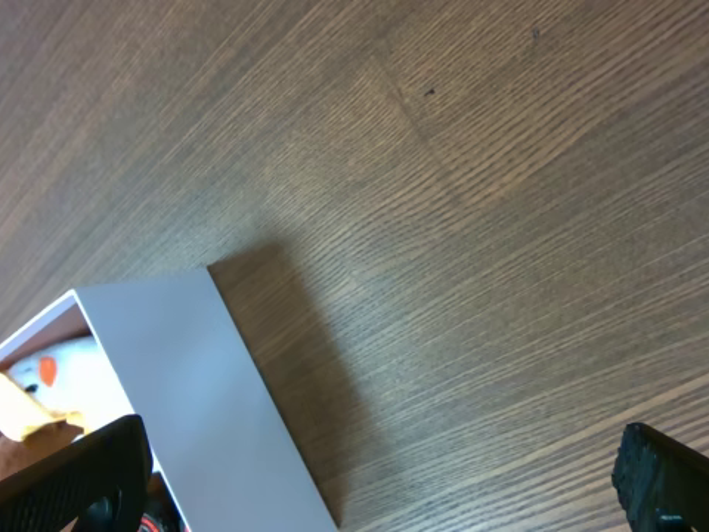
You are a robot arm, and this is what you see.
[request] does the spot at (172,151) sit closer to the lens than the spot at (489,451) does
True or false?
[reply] false
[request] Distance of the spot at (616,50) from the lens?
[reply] 20.6cm
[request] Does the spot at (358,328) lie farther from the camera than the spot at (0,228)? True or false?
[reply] false
